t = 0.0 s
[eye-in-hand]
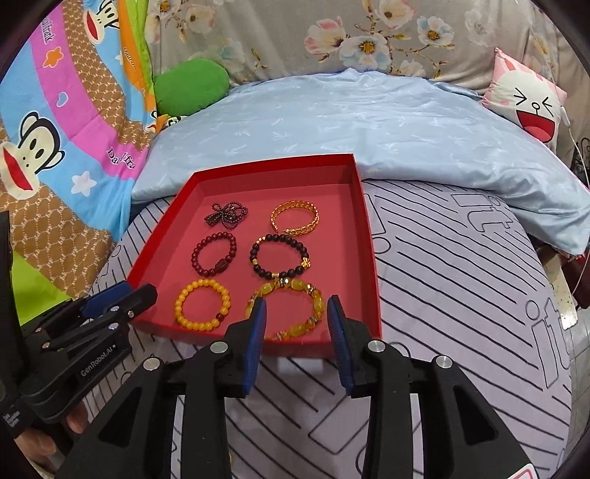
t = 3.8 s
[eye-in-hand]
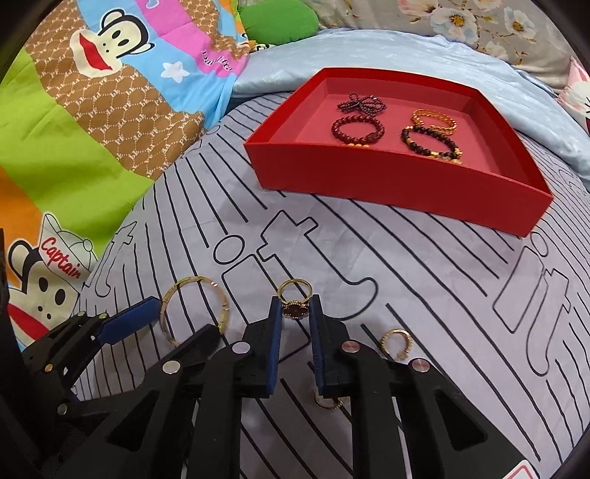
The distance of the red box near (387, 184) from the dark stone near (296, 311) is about 4.0 inches.
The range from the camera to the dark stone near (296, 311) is 5.1 inches.
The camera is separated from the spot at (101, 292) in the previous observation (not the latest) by 5.5 inches.
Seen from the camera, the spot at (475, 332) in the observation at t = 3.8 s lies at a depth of 3.8 inches.
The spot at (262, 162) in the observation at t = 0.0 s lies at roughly 11.7 inches from the camera.
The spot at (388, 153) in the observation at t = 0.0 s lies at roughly 11.5 inches from the camera.
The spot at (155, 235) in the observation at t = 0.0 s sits 9.3 inches from the camera.
